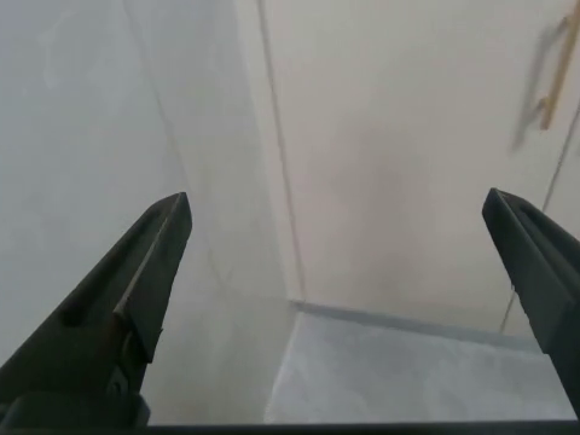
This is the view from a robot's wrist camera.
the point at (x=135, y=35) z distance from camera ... 37.1 cm
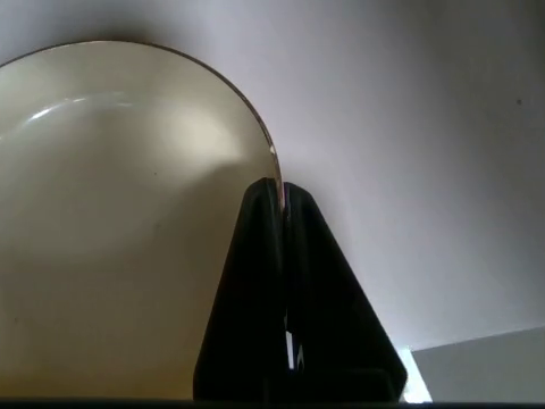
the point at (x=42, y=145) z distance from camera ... 17.1 cm
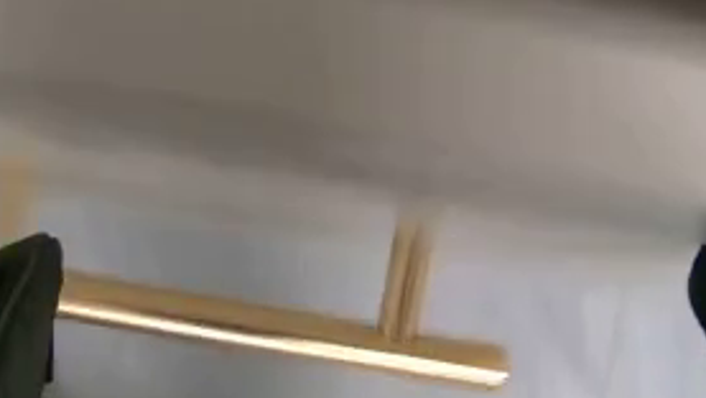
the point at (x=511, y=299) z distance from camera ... 64.6 cm
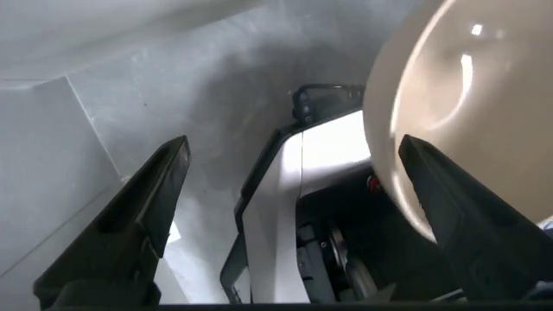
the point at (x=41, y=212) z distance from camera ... 41.8 cm
